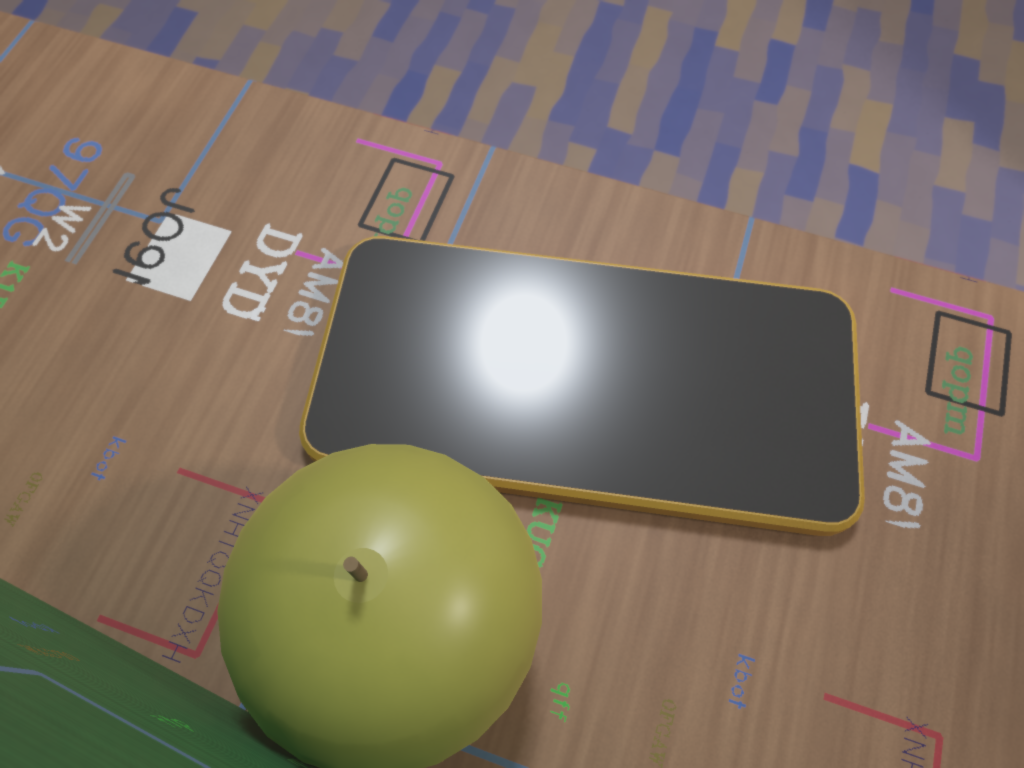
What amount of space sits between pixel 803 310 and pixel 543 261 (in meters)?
0.077

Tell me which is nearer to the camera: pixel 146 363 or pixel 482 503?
pixel 482 503

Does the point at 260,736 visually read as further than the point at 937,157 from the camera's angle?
No

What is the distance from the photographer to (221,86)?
271 mm

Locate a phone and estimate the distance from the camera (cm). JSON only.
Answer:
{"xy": [598, 382], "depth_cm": 21.6}

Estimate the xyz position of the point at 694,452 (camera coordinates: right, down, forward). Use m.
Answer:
(0.049, 0.018, 0.208)

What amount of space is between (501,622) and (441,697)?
0.056ft

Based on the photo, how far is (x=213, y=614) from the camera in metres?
0.198

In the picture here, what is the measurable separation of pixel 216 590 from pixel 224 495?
25mm

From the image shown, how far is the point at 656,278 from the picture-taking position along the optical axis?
0.230 m

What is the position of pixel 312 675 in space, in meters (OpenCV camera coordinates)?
(-0.035, 0.052, 0.137)

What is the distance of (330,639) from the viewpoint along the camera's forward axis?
0.449 feet

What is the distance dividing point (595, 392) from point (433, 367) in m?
0.046

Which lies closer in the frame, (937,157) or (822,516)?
(822,516)

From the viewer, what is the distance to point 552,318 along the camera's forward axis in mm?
224

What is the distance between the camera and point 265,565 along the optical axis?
14.5cm

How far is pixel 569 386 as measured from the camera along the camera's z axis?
215mm

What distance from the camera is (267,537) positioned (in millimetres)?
148
